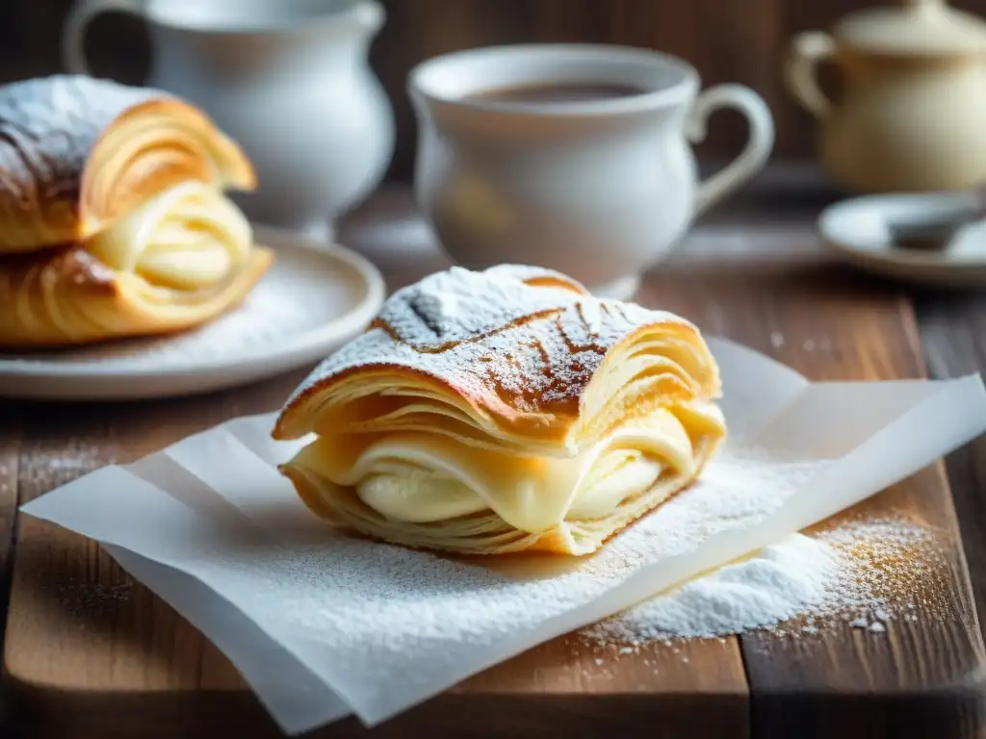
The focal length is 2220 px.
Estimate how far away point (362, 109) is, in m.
0.70
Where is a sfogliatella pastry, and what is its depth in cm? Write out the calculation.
Location: (503, 416)
Edges: (274, 436), (715, 393)
Size in the image = sqrt((715 - 274)**2 + (436 - 393)**2) = 443 px
True size ~ 10.0 cm
Distance from the camera = focal length * true size / size in the image = 2220 * 10.0 / 443 = 50.1 cm
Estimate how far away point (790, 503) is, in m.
0.50
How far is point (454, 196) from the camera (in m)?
0.64
